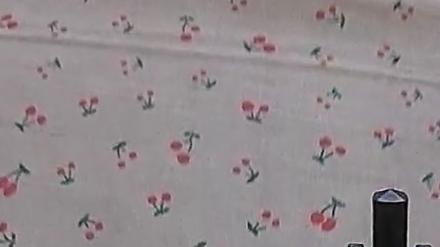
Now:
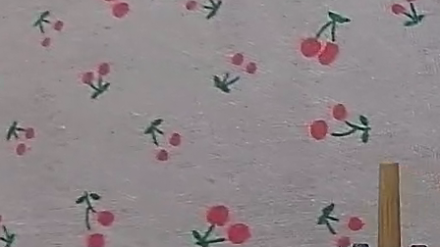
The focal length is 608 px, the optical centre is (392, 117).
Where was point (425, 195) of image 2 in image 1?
out of view
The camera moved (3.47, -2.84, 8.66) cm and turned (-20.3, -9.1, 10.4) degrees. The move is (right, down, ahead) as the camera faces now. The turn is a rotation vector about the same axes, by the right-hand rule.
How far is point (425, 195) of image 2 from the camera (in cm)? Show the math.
Match in image 1: out of view, so can't triangulate
Depth by eye ~ 17.3 cm
